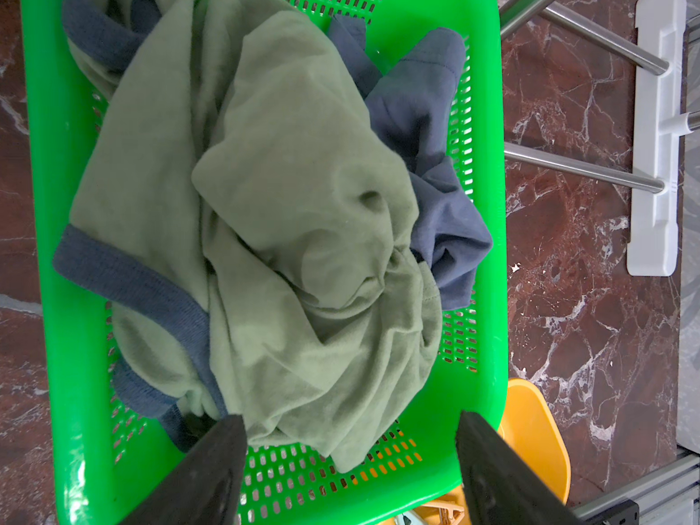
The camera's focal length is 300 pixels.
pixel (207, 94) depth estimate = 0.144 m
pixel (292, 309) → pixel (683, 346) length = 0.794 m
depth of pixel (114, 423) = 0.150 m
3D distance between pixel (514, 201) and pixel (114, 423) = 0.409 m
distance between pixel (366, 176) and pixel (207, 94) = 0.090 m
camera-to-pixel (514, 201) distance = 0.365 m
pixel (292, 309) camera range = 0.139 m
